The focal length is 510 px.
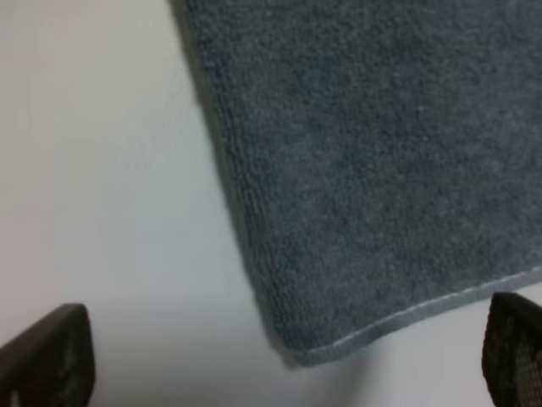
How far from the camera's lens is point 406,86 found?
14.6 cm

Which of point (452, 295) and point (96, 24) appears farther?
point (452, 295)

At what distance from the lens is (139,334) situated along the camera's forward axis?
0.496ft

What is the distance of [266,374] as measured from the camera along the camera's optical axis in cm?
16.0

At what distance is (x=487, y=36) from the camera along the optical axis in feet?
0.483

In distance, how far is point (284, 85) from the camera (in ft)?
0.458

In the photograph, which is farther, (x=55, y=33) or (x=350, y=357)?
(x=350, y=357)

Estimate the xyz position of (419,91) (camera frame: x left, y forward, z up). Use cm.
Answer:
(-4.1, 14.6, 3.2)

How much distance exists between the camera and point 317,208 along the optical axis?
0.487 ft

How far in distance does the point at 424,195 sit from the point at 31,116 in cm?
11.2

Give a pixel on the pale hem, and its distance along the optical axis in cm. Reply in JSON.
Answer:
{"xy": [423, 309], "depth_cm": 16.4}

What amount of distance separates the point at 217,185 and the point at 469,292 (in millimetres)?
87

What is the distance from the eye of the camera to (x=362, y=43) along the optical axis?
14.1 cm

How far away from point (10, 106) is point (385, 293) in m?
0.118

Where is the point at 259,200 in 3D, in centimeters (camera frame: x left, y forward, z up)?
(0.4, 14.6, 0.1)

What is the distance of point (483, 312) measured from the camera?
0.170 m
